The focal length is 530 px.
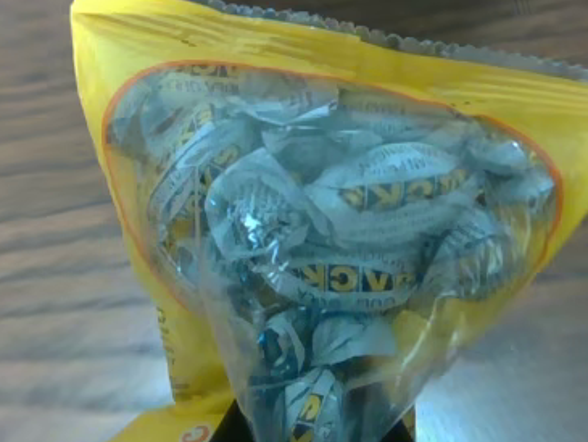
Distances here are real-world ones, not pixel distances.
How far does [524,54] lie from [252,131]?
8.4 cm

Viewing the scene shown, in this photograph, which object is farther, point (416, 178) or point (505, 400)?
point (505, 400)

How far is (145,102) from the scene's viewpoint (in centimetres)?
11.1

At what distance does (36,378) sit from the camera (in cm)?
16.1

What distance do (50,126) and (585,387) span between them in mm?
173

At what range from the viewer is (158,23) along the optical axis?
11.5cm

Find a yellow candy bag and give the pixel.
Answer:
[335, 233]

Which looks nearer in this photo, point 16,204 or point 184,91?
point 184,91

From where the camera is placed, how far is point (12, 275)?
0.158m

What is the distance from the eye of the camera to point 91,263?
156 millimetres

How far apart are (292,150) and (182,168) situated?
0.022m

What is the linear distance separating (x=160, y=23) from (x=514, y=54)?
9.4 cm

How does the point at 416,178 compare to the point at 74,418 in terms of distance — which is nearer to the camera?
the point at 416,178

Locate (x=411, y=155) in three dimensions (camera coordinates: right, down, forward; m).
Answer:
(0.023, -0.013, 0.102)

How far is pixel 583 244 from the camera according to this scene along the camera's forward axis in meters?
0.145

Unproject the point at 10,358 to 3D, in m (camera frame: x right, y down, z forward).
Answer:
(-0.086, 0.042, 0.161)

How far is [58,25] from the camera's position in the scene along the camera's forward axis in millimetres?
148

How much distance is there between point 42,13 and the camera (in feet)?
0.486
